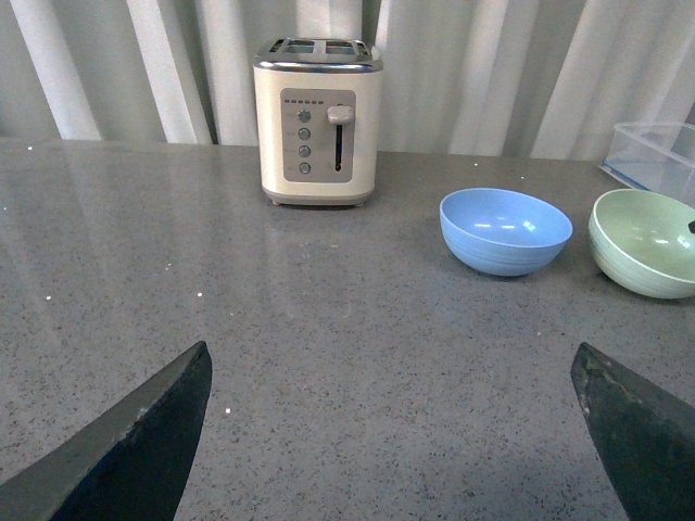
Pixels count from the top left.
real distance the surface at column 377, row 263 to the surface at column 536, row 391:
8.1 inches
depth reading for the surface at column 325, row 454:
10.9 inches
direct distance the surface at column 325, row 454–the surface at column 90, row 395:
6.9 inches
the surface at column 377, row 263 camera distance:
18.4 inches
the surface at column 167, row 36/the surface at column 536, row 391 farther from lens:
the surface at column 167, row 36
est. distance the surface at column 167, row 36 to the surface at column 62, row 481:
30.1 inches
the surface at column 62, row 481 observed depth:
2.4 inches
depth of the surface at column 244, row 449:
10.9 inches
